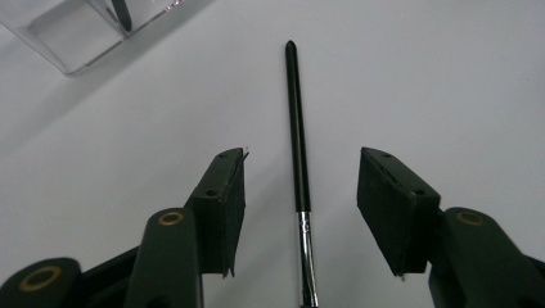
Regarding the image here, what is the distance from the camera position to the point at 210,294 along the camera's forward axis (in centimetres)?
12.6

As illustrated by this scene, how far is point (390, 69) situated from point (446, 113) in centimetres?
4.0

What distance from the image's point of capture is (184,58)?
0.17 metres

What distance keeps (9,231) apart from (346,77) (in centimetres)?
19.5

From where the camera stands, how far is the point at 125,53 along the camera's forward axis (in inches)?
6.81

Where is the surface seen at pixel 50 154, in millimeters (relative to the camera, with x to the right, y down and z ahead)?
(-122, 0, 151)

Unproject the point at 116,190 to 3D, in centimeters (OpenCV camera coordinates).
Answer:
(-8.1, 1.9, 14.4)

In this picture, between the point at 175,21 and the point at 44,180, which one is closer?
the point at 44,180

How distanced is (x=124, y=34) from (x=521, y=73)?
9.37 inches

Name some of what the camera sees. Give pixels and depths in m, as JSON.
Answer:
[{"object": "black brush", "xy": [297, 148], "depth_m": 0.148}]

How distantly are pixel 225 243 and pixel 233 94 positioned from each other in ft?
0.35

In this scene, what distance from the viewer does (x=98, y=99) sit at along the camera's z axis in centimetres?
16.2

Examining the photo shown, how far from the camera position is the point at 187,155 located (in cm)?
14.9

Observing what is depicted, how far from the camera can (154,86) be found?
164mm

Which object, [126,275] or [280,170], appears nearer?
[126,275]

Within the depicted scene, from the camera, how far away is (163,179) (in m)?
0.14

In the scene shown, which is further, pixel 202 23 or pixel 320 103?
pixel 202 23

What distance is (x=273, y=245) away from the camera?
13.3 cm
